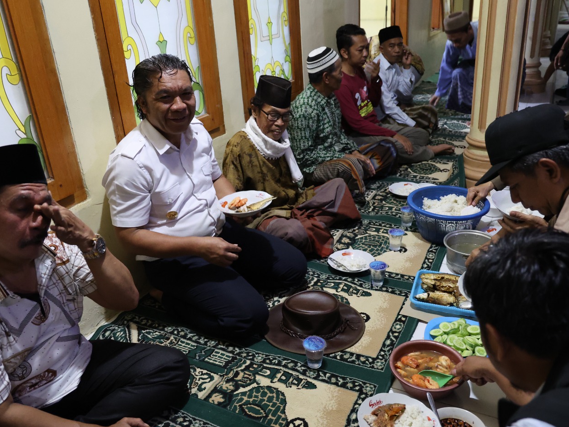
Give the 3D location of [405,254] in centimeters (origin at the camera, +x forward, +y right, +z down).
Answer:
(363, 90, 30)

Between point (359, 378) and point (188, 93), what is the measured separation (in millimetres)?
1785

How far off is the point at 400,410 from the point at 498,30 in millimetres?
3401

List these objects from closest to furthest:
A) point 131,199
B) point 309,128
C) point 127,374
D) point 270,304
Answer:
point 127,374, point 131,199, point 270,304, point 309,128

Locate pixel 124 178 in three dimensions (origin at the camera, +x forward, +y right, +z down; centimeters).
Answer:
(260, -85, -18)

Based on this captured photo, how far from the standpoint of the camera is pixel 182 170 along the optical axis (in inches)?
115

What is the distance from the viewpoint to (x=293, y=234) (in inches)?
139

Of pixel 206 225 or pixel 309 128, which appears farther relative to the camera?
pixel 309 128

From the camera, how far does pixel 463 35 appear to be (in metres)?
6.70

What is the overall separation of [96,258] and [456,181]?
3737mm

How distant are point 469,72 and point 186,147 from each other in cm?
529

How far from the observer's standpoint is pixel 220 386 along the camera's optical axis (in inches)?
98.4

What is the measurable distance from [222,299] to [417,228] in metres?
1.83

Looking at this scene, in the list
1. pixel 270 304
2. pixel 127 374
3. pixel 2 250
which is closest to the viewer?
pixel 2 250

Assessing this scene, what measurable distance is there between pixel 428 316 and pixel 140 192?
5.87ft

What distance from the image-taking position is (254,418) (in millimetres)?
2294

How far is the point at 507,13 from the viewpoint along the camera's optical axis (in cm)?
399

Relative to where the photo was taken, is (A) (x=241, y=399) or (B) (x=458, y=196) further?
(B) (x=458, y=196)

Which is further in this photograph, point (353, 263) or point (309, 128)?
point (309, 128)

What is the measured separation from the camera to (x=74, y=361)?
2.14 metres

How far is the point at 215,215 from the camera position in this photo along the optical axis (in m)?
3.04

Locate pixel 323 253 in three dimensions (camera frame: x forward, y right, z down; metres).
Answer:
(3.69, 0.30, 0.30)

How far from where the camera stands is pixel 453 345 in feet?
8.01
